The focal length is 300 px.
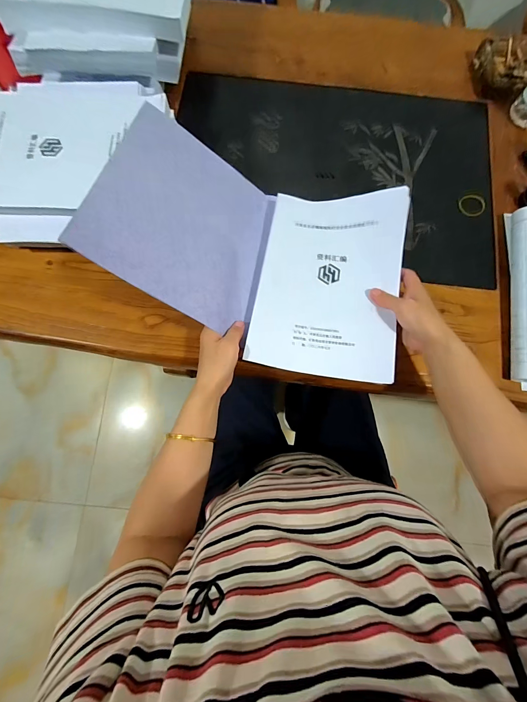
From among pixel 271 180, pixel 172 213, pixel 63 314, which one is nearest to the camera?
pixel 172 213

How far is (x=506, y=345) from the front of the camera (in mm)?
481

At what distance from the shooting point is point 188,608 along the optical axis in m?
0.210

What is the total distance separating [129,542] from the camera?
0.324 m

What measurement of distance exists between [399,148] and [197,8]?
1.706 ft

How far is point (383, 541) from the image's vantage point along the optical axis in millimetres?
233

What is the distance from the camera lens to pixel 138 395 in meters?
1.292

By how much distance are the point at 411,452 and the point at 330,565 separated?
112.1cm

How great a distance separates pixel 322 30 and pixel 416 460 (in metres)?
1.295

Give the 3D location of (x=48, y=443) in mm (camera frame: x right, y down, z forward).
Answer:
(-818, 352, 1151)

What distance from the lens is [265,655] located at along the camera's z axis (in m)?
0.175

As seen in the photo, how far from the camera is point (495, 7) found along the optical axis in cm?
124.5

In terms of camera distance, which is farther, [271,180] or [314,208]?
[271,180]

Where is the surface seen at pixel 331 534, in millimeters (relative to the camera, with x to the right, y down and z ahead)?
(57, 153, 252)

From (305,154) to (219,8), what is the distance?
0.373m

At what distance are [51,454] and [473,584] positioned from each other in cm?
135.5

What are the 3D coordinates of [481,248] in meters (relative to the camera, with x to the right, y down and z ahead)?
(0.386, -0.182, 0.535)

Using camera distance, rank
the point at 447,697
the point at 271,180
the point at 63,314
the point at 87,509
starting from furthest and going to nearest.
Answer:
the point at 87,509 > the point at 271,180 > the point at 63,314 > the point at 447,697

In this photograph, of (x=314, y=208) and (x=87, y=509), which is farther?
(x=87, y=509)

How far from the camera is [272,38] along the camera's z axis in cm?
60.9

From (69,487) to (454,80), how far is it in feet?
5.303

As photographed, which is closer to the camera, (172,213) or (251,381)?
(172,213)

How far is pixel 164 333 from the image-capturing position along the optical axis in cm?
48.7
